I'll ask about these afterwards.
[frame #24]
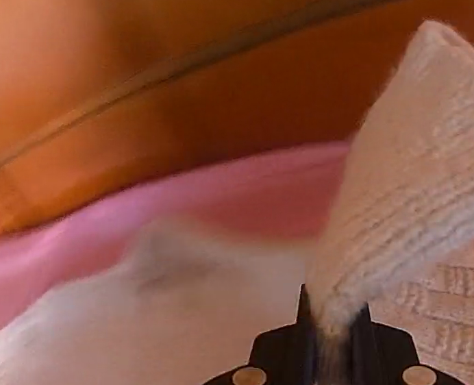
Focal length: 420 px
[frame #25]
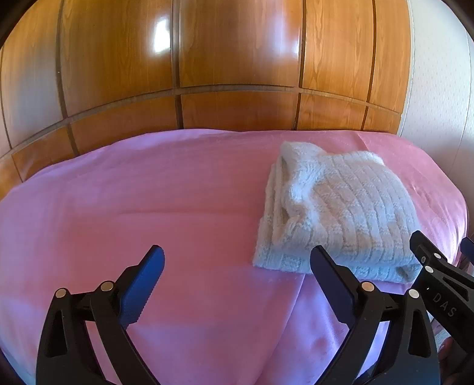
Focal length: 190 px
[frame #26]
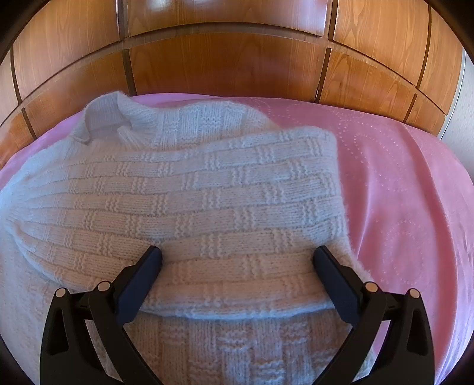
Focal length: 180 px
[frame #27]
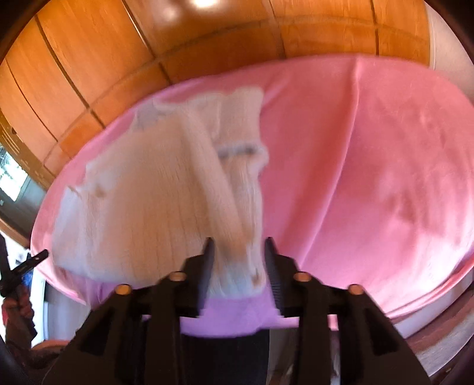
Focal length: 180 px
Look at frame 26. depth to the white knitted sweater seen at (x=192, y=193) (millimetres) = 133
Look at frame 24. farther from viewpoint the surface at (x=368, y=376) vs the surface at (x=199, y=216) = surface at (x=199, y=216)
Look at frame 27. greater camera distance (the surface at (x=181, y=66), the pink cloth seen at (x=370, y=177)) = surface at (x=181, y=66)
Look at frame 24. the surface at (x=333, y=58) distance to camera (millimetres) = 370
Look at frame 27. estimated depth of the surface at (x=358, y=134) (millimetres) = 203
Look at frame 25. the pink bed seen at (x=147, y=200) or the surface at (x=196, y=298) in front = surface at (x=196, y=298)
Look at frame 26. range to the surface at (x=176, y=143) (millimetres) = 164
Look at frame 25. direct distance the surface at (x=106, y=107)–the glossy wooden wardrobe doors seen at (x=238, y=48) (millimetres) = 418
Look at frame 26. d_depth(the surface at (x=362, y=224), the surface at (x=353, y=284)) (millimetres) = 67
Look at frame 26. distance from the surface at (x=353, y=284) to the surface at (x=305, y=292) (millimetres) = 32
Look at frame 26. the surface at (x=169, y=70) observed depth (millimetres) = 269
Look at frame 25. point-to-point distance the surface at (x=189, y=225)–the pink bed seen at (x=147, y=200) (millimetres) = 107
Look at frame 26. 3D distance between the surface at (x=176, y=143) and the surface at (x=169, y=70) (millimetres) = 225
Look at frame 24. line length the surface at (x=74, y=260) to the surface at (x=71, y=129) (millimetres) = 159
